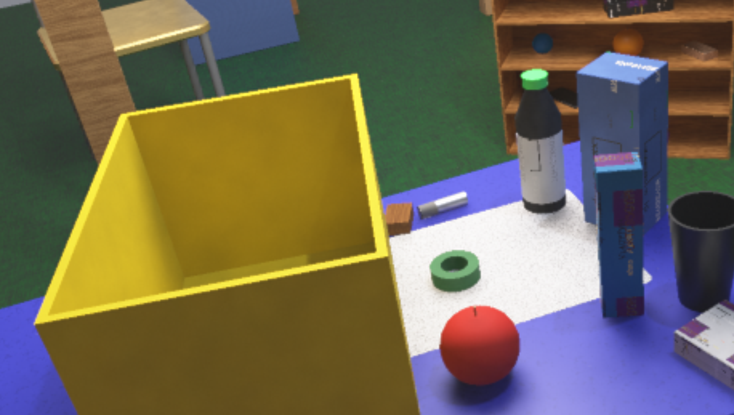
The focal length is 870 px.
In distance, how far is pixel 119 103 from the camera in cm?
206.5

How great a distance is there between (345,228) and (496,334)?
0.328 m

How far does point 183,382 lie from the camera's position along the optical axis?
706 millimetres

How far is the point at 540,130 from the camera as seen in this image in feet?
3.360

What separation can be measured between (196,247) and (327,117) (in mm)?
230

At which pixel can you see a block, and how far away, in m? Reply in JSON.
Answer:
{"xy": [399, 218], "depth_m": 1.100}

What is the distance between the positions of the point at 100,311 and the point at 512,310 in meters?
0.437

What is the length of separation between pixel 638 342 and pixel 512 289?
0.165 metres

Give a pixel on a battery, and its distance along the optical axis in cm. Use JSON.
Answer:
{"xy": [443, 205], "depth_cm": 111.8}

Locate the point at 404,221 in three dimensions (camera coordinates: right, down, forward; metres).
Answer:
(0.047, 0.018, 1.091)

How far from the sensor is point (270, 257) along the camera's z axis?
1.094m

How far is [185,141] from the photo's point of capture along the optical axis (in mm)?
1011

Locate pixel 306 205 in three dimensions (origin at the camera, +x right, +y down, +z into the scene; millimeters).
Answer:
(-70, -2, 1062)

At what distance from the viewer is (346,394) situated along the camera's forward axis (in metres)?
0.726

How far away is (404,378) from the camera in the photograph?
2.372 ft

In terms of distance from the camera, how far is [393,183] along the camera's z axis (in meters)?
2.569
